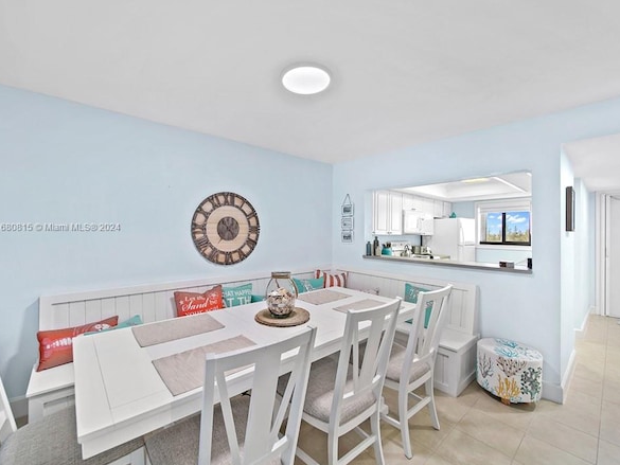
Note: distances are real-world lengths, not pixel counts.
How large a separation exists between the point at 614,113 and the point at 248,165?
3213mm

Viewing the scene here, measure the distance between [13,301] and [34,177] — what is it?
89cm

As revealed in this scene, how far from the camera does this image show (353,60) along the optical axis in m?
1.60

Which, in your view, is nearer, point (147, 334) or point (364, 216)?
point (147, 334)

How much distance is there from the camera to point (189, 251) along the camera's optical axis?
9.22ft

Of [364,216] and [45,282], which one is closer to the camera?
[45,282]

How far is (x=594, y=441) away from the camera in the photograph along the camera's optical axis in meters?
1.76

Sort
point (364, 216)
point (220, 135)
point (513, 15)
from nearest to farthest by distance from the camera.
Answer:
point (513, 15) → point (220, 135) → point (364, 216)

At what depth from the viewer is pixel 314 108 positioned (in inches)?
88.5

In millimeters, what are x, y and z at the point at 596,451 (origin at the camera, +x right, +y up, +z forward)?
(1785, -1365, 1675)

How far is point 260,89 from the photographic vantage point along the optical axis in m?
1.95

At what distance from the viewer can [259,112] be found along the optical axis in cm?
233

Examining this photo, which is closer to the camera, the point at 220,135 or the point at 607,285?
the point at 220,135

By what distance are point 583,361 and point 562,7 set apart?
3355mm

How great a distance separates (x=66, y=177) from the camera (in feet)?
7.24

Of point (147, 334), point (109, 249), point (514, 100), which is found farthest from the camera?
point (109, 249)

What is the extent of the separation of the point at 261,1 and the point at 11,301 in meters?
2.55

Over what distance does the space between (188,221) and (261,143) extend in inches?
46.1

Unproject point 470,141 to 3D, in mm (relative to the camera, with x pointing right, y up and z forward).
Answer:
(1600, 911, 2678)

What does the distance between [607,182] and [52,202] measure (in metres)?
6.01

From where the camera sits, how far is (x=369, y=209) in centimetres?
372

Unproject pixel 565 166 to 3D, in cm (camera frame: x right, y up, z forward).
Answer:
(226, 58, 234)

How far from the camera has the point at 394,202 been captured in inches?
165
